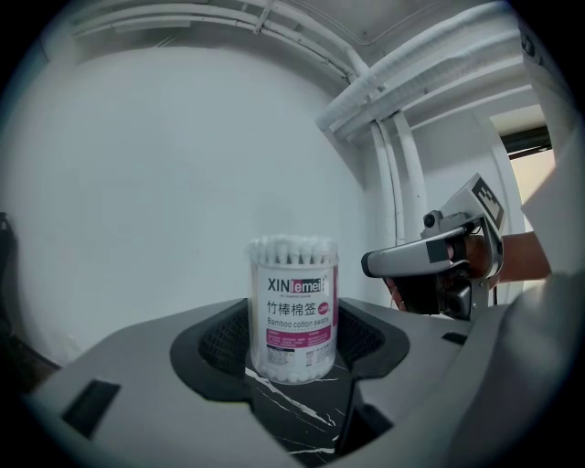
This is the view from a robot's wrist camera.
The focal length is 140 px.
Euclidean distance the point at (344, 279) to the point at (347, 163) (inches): 42
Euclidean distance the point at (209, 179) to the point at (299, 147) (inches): 26
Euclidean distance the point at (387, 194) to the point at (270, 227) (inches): 34
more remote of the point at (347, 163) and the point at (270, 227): point at (347, 163)
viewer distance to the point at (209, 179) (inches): 24
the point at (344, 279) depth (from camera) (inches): 42
